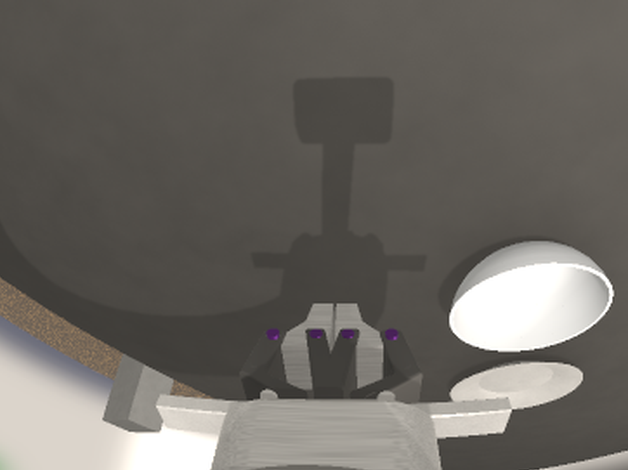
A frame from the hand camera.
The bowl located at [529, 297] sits 33 centimeters from the camera.
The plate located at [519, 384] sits 49 centimeters from the camera.
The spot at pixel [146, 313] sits 47 centimeters from the camera.
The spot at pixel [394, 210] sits 29 centimeters from the camera.
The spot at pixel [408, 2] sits 18 centimeters from the camera.
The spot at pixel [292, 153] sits 26 centimeters from the camera.
